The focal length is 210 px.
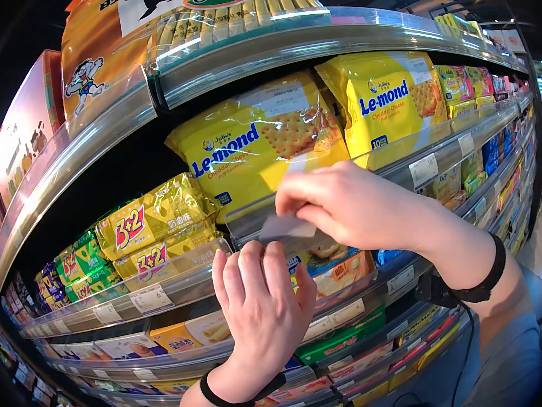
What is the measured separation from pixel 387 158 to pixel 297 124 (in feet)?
0.423

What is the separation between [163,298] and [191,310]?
0.080 metres

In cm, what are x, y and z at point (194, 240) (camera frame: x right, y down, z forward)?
(-9.2, 4.4, 23.4)

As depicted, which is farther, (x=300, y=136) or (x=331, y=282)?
(x=331, y=282)

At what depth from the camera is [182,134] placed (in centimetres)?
25.4

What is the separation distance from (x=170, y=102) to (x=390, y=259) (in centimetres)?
38.5

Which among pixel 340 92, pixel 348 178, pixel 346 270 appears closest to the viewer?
pixel 348 178

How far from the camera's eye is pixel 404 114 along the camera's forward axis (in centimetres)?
22.8

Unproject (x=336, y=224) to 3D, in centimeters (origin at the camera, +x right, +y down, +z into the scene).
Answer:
(5.1, 1.6, 15.7)

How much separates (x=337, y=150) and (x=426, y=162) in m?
0.145

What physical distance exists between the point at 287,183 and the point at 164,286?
206 millimetres

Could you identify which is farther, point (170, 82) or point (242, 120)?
point (242, 120)

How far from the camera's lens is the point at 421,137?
244 mm

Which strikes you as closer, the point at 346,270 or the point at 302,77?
the point at 302,77

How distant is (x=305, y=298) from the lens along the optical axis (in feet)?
0.631

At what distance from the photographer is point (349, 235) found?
0.149 metres

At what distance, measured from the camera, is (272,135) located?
0.258m

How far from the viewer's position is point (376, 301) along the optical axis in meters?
0.348

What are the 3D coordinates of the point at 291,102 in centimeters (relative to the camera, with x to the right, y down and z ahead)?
(2.6, -13.3, 25.1)

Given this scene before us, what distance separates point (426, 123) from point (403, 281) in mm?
282

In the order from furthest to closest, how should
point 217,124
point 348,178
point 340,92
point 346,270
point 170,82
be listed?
point 346,270
point 217,124
point 340,92
point 170,82
point 348,178

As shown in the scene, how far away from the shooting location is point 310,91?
24.6cm

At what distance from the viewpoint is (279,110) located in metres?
0.253
